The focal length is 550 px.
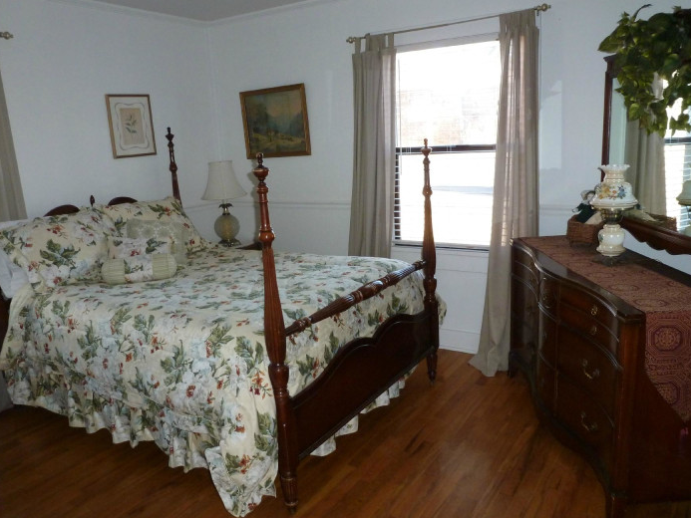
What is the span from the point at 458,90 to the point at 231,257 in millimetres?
1884

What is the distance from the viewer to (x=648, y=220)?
257 centimetres

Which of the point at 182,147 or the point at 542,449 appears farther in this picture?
the point at 182,147

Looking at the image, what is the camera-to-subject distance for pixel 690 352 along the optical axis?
192cm

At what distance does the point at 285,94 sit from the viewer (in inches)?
172

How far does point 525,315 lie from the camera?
3.08 metres

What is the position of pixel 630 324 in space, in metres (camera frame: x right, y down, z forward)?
(0.99, 0.23, 1.91)

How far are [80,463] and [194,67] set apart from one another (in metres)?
3.24

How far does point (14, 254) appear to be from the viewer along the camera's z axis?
3.03 meters

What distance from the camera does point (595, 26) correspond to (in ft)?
10.4

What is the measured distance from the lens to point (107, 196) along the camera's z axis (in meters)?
3.95

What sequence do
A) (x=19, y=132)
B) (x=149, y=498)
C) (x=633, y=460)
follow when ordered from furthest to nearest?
1. (x=19, y=132)
2. (x=149, y=498)
3. (x=633, y=460)

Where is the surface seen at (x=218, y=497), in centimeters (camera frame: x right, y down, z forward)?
(-56, 106, 243)

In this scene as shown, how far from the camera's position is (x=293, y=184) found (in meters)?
4.56

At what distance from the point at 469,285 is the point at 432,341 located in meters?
0.70

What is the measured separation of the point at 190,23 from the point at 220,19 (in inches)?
9.8

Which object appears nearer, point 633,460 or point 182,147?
point 633,460

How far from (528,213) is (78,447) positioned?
290 centimetres

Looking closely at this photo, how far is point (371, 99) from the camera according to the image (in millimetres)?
3863

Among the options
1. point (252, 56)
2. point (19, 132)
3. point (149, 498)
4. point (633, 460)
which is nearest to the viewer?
point (633, 460)

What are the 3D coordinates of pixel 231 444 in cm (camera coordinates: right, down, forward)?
(-44, 72, 213)

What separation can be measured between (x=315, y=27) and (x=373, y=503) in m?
3.34

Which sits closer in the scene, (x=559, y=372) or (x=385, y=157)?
(x=559, y=372)
